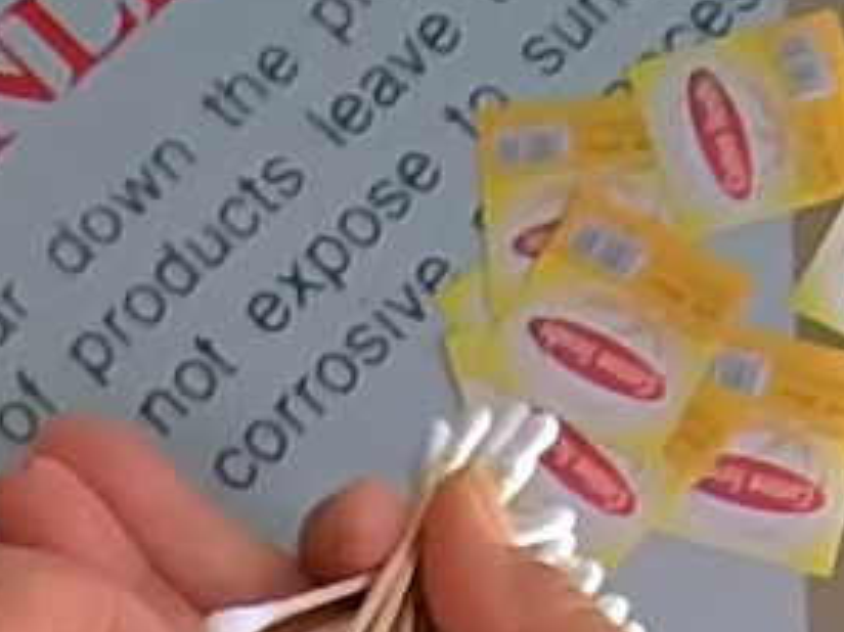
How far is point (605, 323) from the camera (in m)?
0.334
